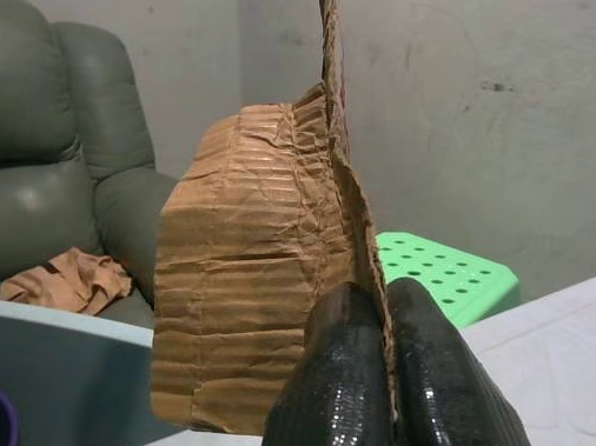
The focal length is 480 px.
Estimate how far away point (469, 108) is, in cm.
84.9
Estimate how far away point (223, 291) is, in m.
0.138
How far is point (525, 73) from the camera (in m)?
0.781
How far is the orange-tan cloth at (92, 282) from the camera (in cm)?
94.7
